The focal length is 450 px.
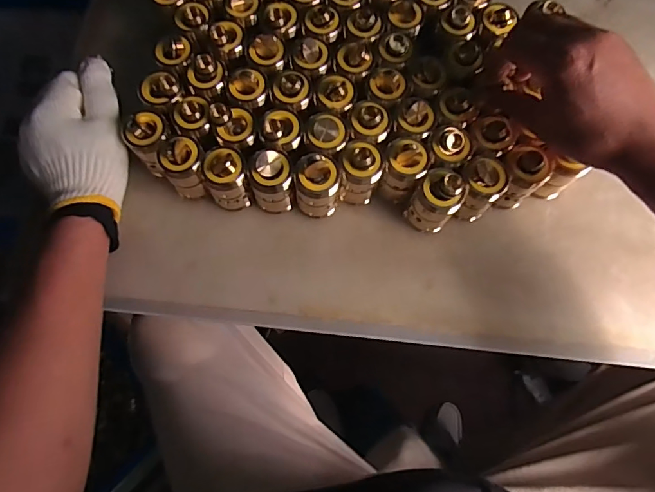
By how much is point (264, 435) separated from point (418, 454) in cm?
21.6

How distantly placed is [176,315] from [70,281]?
0.096 m

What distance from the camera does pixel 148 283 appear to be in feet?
1.298

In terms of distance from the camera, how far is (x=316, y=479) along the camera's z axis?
535 millimetres

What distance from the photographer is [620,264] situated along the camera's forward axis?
1.391 feet

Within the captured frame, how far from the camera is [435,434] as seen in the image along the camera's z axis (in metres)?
0.863

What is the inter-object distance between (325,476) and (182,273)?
307mm

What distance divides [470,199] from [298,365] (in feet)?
1.962

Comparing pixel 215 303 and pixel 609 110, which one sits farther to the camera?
pixel 215 303

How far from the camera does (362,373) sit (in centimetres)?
95.2

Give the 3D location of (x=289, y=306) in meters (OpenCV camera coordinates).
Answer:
(-0.034, 0.054, 0.409)

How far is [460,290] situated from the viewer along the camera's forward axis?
0.407 metres

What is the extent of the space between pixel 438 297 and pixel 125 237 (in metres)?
0.286

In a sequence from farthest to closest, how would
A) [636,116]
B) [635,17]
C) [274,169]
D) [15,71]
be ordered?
[15,71], [635,17], [274,169], [636,116]

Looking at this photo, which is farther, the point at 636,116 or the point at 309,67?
the point at 309,67

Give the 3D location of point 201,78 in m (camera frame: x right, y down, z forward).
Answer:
(-0.113, -0.149, 0.393)

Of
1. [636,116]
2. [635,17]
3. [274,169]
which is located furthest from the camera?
[635,17]

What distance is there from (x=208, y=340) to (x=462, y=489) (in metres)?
0.321

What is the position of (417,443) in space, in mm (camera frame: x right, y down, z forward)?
(122, 268, 634)

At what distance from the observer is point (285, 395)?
576mm

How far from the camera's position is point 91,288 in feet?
1.133

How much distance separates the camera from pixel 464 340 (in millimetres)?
405

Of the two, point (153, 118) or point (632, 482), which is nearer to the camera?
point (153, 118)
